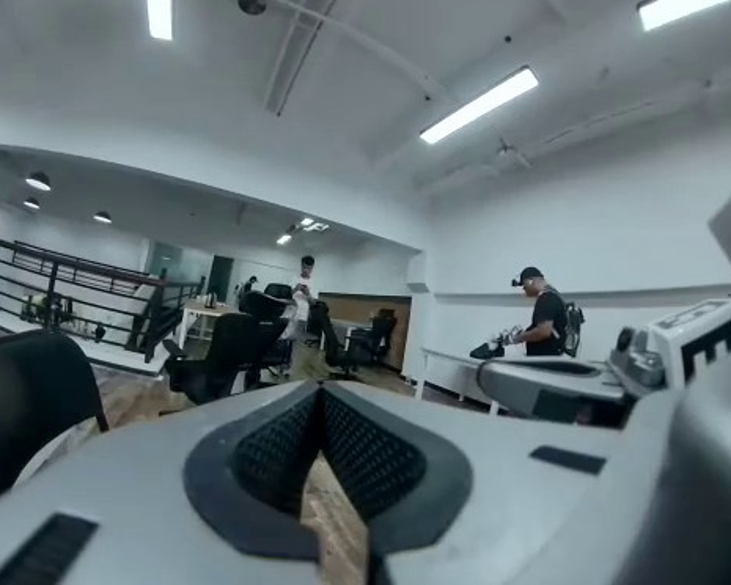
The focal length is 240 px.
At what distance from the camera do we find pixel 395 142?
115.85 inches

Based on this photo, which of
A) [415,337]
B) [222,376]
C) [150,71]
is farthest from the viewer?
[415,337]

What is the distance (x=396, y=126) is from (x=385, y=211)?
1.23 meters

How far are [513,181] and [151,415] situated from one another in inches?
181.81

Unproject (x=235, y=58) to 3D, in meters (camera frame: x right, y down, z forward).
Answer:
(-1.360, -2.655, 1.657)

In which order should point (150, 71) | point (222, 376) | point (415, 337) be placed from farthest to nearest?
point (415, 337), point (150, 71), point (222, 376)

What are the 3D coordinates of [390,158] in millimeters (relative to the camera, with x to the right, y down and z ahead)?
(412, -1870, 3055)

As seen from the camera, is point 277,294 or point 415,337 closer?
point 277,294

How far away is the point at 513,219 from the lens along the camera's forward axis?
2863 mm

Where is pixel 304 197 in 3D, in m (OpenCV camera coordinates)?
(-0.759, -1.218, 2.795)

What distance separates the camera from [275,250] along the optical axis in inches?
206.34

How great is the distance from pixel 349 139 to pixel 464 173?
1.76 m

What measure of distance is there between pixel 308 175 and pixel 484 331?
3150mm

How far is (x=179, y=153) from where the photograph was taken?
75.83 inches

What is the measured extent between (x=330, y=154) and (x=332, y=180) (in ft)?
1.31

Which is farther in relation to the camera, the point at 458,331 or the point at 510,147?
the point at 458,331

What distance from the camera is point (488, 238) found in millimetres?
3159

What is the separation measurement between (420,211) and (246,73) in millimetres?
3298

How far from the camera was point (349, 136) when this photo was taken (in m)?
2.99

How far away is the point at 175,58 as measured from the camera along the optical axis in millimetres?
1429

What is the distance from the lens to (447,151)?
9.789ft

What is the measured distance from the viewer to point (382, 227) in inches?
136.30

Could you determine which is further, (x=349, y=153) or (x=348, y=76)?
(x=349, y=153)
